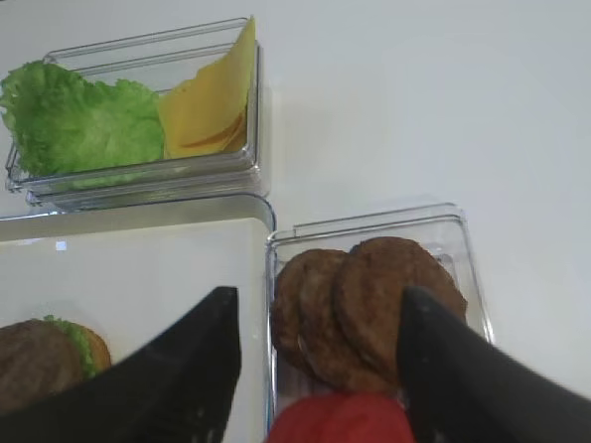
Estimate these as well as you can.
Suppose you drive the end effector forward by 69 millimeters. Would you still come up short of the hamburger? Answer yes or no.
Yes

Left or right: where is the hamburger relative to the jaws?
Left.

